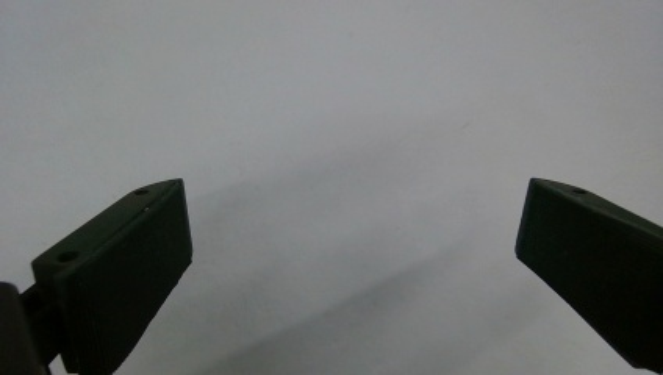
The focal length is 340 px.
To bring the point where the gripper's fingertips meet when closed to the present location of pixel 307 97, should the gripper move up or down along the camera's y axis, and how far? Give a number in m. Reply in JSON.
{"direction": "up", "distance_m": 0.046}

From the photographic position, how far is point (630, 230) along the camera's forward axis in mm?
68

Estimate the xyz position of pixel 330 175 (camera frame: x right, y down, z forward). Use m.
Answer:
(0.000, -0.004, 0.133)

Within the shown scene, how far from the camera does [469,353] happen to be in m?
0.11

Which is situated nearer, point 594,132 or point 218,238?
point 218,238

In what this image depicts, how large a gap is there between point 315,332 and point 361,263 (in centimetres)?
2.8

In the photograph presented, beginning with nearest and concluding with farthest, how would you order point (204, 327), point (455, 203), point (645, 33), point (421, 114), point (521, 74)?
point (204, 327) < point (455, 203) < point (421, 114) < point (521, 74) < point (645, 33)

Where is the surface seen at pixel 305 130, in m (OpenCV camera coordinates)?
(-0.010, -0.024, 0.141)

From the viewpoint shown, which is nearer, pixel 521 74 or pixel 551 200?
pixel 551 200

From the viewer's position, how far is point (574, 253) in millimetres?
79

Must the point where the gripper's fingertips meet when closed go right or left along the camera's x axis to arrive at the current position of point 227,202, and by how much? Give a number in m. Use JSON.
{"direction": "left", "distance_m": 0.047}

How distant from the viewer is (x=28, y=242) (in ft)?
0.34

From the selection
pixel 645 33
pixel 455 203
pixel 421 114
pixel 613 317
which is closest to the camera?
pixel 613 317

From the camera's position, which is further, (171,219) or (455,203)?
(455,203)

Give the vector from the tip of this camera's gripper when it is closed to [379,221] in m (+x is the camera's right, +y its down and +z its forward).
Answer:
(0.008, 0.006, 0.015)

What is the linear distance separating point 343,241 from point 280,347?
4.0 centimetres

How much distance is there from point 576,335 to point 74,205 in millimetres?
178

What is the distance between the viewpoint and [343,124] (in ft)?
0.48

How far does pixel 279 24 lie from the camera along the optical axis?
17.1 centimetres

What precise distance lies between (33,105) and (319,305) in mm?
128

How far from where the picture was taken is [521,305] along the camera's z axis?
0.12m

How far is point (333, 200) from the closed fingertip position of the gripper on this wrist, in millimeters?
18

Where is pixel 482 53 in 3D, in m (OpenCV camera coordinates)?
(0.086, -0.075, 0.190)

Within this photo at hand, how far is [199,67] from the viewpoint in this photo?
0.485 feet

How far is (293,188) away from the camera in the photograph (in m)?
0.13

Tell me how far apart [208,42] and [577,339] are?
191mm

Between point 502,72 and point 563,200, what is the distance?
0.13 metres
